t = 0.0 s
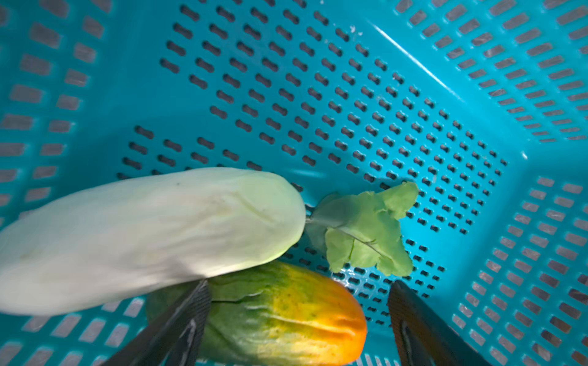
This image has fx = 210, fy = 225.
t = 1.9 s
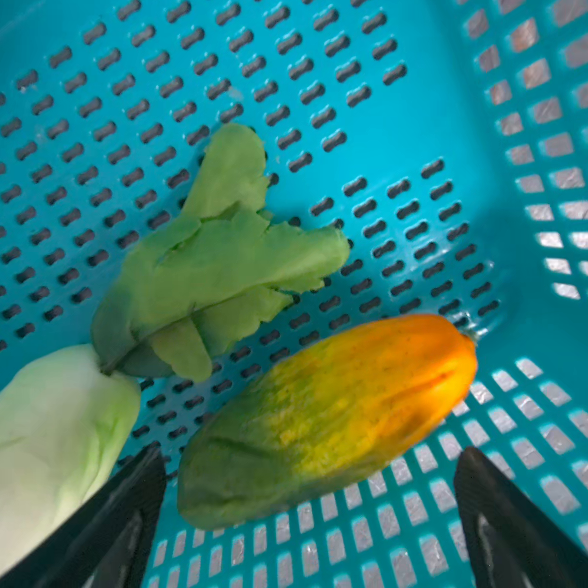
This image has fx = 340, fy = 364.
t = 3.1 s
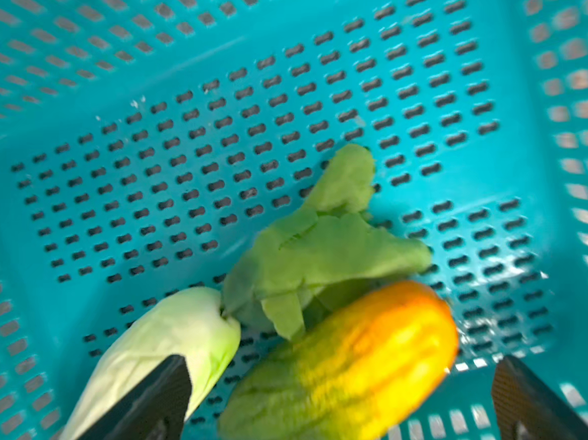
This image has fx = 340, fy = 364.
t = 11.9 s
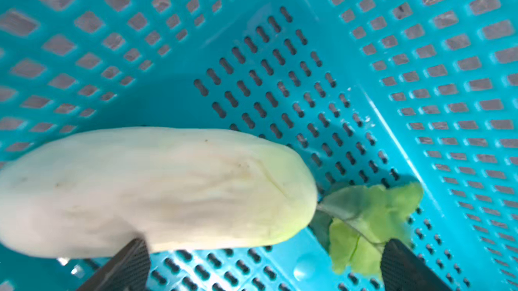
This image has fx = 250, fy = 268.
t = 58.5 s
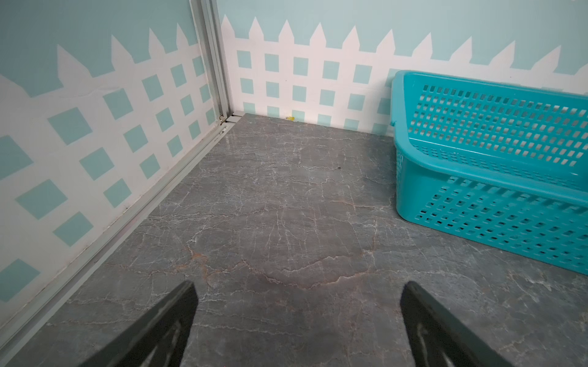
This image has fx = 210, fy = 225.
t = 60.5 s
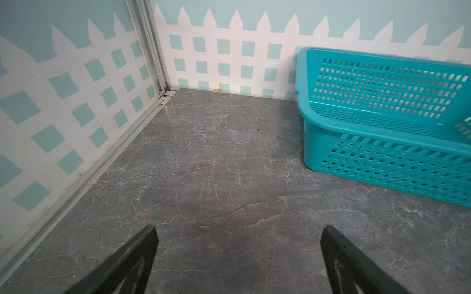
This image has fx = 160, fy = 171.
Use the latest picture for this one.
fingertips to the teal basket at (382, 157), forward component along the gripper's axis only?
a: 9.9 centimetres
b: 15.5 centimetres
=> a
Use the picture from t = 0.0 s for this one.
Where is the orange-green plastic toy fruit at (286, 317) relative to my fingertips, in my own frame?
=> left 0.5 centimetres / down 1.6 centimetres / forward 0.1 centimetres
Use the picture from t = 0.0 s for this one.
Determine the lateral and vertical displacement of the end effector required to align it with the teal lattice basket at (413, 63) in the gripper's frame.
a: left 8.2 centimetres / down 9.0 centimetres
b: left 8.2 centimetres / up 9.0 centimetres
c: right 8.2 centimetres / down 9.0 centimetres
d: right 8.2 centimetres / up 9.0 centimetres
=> d
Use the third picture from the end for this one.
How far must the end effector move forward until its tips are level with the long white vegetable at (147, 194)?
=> 1.3 centimetres
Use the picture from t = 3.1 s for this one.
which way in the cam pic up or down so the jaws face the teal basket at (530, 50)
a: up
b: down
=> a
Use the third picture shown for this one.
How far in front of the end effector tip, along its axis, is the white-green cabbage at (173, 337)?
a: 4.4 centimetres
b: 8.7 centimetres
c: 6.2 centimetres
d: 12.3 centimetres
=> a
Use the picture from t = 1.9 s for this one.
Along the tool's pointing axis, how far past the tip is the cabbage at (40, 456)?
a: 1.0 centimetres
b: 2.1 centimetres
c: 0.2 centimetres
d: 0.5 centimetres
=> b
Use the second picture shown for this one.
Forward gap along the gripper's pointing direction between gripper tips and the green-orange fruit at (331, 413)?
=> 2.5 centimetres
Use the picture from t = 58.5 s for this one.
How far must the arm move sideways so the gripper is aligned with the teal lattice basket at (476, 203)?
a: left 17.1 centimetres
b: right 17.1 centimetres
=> b
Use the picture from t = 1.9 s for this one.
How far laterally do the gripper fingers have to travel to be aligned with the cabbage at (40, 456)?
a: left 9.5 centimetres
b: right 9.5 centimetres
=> a
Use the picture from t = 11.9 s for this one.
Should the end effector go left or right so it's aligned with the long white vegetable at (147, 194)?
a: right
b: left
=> b
